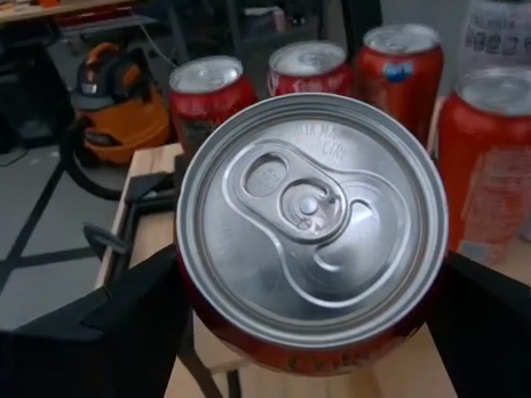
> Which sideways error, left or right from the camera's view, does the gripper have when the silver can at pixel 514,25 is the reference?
Left.
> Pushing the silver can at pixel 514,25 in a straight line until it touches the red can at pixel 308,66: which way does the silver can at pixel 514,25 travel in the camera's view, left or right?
Left.
